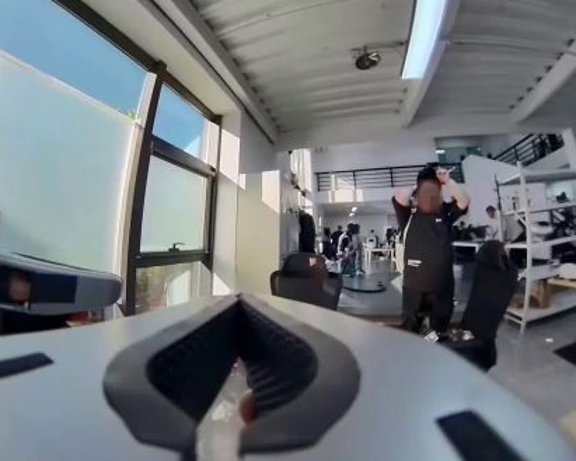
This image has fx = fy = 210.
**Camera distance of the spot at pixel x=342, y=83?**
190.7 centimetres

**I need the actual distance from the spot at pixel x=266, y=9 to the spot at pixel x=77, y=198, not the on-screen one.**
176.1 centimetres

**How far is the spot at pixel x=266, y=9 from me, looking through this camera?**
98.9 centimetres

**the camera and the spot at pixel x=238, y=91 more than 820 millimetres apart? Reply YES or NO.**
YES

